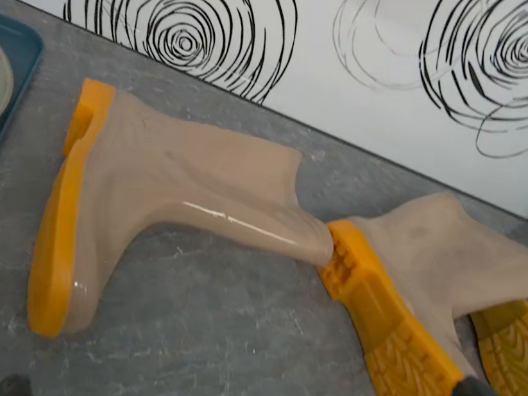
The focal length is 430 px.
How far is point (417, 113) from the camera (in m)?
0.700
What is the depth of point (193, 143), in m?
0.454
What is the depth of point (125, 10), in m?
0.587
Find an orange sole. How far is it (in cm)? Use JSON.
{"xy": [51, 274], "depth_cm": 26.6}
